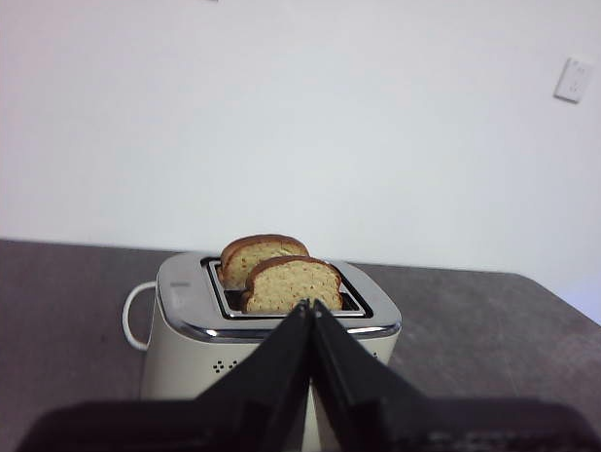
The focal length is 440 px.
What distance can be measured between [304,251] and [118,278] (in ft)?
1.329

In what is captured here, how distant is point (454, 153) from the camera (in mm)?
999

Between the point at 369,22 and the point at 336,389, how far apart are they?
0.861m

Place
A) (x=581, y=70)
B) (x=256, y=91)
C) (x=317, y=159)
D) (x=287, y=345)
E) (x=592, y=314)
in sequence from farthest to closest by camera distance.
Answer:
1. (x=592, y=314)
2. (x=581, y=70)
3. (x=317, y=159)
4. (x=256, y=91)
5. (x=287, y=345)

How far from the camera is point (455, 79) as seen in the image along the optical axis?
926 mm

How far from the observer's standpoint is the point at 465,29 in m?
0.889

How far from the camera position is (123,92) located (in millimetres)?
752

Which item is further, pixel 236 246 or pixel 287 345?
pixel 236 246

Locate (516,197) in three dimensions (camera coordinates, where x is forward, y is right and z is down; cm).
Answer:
(110.6, 54.5, -7.2)

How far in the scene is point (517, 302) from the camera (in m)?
1.030

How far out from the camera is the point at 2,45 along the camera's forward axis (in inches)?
26.52

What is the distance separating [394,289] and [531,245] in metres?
0.500

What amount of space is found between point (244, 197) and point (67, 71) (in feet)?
1.200

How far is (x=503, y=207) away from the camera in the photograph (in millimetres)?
1108

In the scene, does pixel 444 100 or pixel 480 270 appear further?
pixel 480 270

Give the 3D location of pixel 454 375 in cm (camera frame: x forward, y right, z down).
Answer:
(71.1, 24.9, 24.1)

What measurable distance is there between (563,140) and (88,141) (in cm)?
105.6

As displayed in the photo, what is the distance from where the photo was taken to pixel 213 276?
454 mm

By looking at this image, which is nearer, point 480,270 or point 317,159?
point 317,159

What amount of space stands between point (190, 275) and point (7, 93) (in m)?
0.498

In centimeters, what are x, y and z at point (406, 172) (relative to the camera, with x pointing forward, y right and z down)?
(98.3, 23.6, -11.9)

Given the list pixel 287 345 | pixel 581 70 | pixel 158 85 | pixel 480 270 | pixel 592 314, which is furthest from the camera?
pixel 592 314

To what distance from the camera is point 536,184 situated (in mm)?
1109
